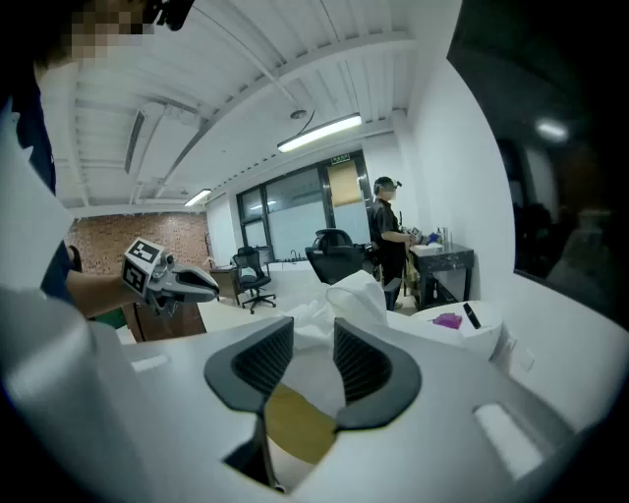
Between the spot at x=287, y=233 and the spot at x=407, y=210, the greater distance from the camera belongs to the spot at x=287, y=233.
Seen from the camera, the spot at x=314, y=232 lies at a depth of 323 centimetres.
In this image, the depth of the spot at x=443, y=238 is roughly 137 centimetres.
